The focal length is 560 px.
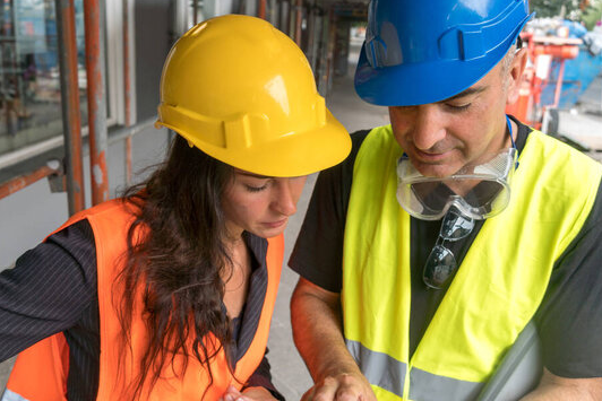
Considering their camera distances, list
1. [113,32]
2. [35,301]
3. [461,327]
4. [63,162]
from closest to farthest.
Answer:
[35,301], [461,327], [63,162], [113,32]

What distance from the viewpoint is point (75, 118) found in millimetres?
2578

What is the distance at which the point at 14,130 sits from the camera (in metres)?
4.71

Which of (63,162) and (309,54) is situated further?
(309,54)

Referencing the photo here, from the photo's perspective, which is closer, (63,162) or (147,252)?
(147,252)

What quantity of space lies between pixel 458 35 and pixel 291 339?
2.79m

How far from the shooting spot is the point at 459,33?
117 cm

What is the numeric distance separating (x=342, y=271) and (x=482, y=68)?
2.25 ft

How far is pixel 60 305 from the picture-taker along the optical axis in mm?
1164

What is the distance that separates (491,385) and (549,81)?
32.7ft

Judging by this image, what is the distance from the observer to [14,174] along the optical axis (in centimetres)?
397

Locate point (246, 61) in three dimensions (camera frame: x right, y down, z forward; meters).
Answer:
(-0.13, -0.32, 1.27)

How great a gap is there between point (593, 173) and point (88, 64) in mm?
2141

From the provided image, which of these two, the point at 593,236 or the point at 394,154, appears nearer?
the point at 593,236

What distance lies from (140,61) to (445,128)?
15.8ft

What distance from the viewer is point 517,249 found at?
129 cm

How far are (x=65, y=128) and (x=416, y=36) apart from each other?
1.96m

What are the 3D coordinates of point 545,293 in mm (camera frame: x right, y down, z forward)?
(559, 212, 1283)

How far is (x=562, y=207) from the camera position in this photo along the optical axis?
1.26 metres

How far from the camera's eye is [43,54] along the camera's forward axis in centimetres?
535

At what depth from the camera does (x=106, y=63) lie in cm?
510

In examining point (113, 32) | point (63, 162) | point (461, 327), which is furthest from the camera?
point (113, 32)

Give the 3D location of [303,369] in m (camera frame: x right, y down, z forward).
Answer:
(0.02, 1.03, 3.39)
